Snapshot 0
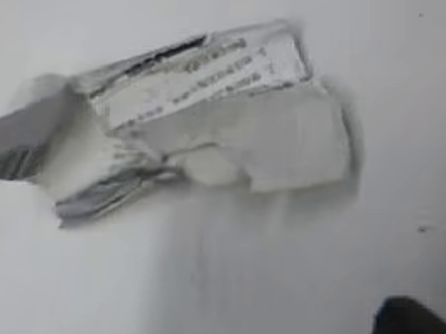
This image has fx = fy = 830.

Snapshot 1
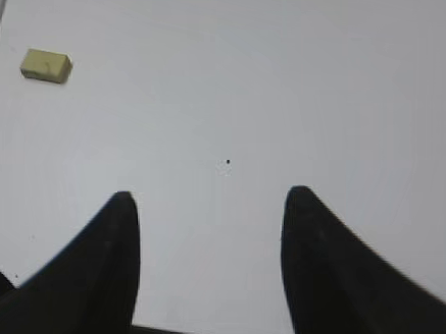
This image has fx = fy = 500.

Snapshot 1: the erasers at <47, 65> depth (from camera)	37.8 cm
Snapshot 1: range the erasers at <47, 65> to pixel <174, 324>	21.2 cm
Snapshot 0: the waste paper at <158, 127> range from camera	20.2 cm
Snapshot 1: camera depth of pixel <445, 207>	34.4 cm
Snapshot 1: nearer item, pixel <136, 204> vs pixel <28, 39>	pixel <136, 204>
